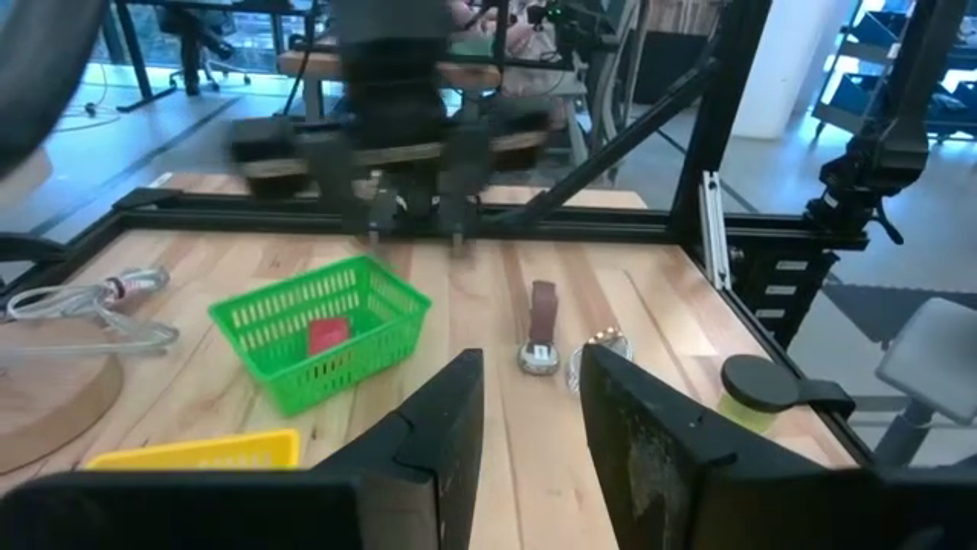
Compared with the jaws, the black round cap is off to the right.
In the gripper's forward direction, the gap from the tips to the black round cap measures 173 millimeters.
